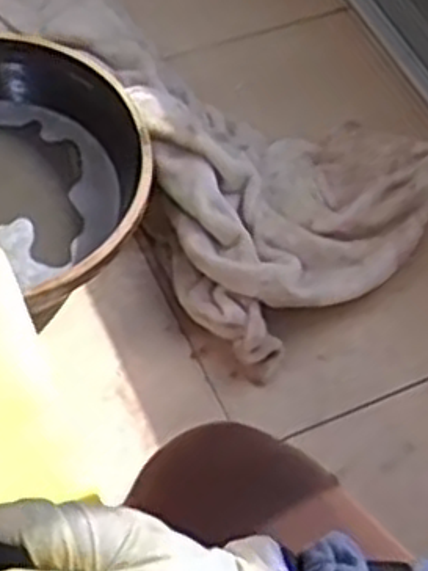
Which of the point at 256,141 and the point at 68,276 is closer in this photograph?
the point at 68,276

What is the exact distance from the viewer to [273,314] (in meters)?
1.105

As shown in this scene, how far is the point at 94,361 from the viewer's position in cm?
110.7

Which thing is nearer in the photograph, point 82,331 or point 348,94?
point 82,331

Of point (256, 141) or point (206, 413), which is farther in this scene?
point (256, 141)

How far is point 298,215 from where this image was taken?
117.4 cm

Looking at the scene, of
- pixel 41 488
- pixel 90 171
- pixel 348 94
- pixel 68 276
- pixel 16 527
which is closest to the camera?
pixel 16 527

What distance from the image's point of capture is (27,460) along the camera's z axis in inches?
27.87

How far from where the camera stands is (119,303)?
115.0cm

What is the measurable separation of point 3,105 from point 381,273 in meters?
0.498

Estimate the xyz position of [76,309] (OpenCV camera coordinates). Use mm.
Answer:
(-162, 29, 1134)

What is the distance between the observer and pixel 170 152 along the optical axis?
1.134 meters

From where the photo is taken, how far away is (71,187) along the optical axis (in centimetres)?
115.6

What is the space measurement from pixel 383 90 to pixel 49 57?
501mm

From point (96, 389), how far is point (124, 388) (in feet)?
0.104

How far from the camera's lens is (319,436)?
1.063 m

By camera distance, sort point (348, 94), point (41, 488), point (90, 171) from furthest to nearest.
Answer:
1. point (348, 94)
2. point (90, 171)
3. point (41, 488)

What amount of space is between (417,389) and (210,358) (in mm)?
237

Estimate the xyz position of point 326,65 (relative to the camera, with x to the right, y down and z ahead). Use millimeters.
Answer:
(169, -328, 1447)

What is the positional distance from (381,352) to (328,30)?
0.562 metres

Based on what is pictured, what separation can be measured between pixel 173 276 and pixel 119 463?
234 millimetres

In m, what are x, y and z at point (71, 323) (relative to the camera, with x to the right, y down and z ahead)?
(-0.166, 0.045, 1.124)

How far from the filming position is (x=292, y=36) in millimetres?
1488
